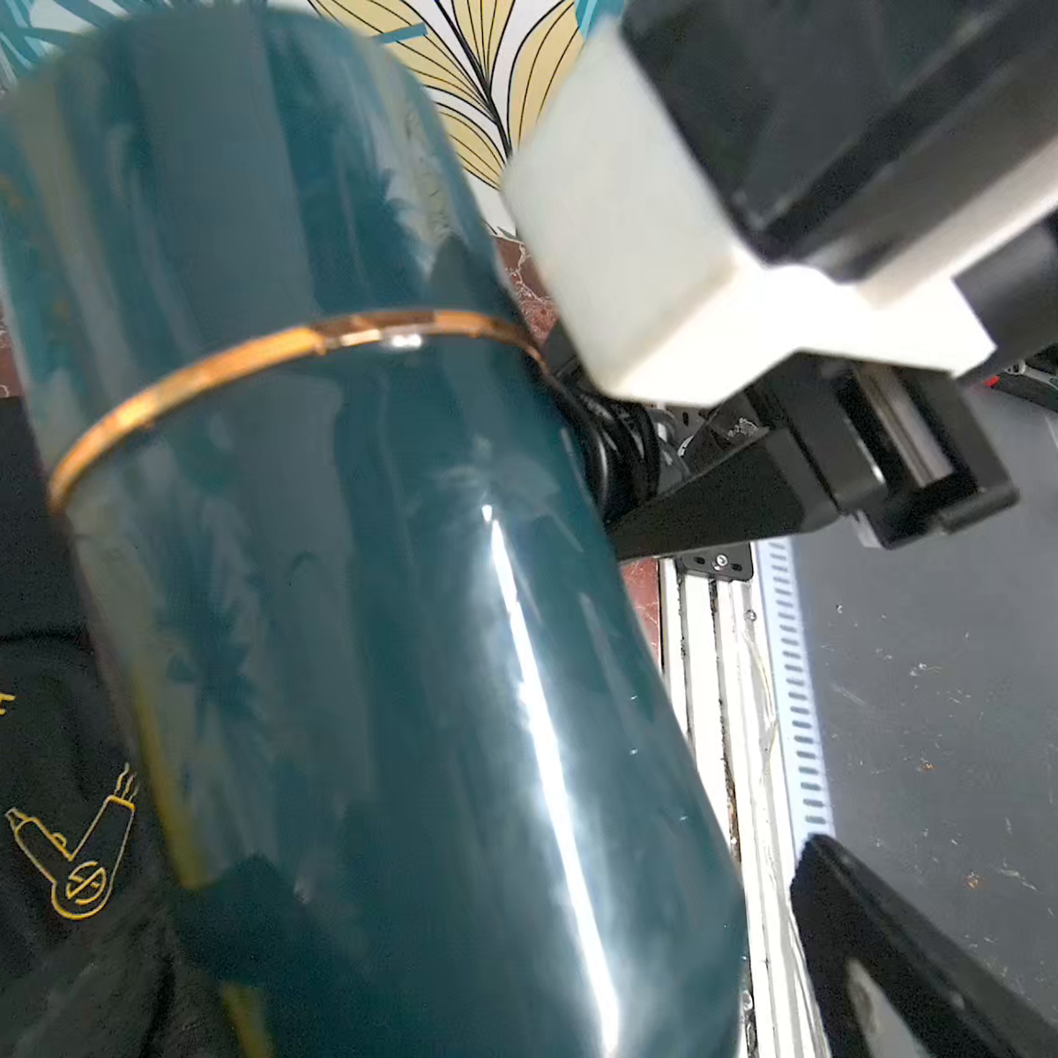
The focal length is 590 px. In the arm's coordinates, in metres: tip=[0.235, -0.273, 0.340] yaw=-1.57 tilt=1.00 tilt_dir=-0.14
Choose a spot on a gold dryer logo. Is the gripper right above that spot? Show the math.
Gold dryer logo: pixel (78, 868)
Spot straight below the gripper: (394, 879)
Gap right in the image ~ -0.162 m
Gap up in the image ~ 0.003 m
Image right, in the arm's axes = (cos(yaw), sin(yaw)) = (cos(-1.57), sin(-1.57)) = (0.001, -1.000)
Image up, in the arm's axes = (-sin(yaw), cos(yaw)) = (1.000, 0.001)
Move = gap right * image right + gap up * image up = -0.162 * (0.001, -1.000) + 0.003 * (1.000, 0.001) = (0.003, 0.162) m
Goal = tip + move = (0.235, -0.273) + (0.003, 0.162) = (0.238, -0.111) m
Distance to move = sqrt(0.003**2 + 0.162**2) = 0.162 m
Lined up (within 0.02 m)? 0.162 >= 0.02, so no
